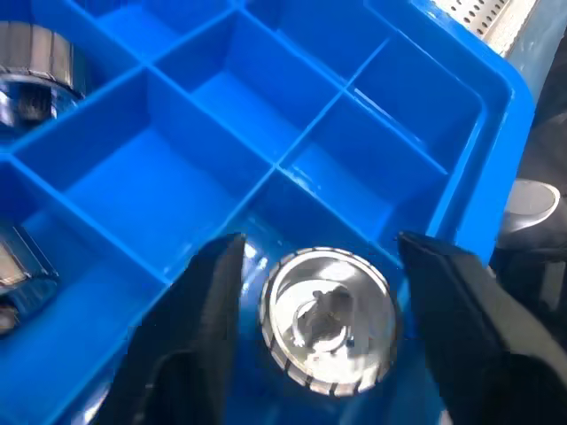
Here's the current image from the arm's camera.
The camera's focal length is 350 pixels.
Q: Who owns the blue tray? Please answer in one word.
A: Unknown
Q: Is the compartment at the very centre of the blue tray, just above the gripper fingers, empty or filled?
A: Empty
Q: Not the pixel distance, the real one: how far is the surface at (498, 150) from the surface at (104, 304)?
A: Close to 0.161 meters.
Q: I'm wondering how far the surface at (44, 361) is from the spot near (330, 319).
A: About 0.089 meters.
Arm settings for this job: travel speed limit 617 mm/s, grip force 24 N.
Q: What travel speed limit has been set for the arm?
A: 617 mm/s
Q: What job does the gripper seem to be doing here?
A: Picking or placing metal parts
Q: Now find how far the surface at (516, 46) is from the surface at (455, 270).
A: Roughly 0.269 meters.
